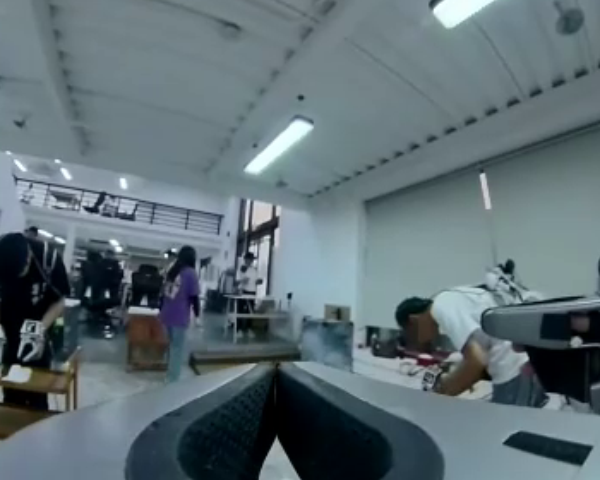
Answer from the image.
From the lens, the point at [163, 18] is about 1.23 m away.
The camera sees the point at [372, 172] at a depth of 3.40 m.
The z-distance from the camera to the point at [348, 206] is 3.84 m.
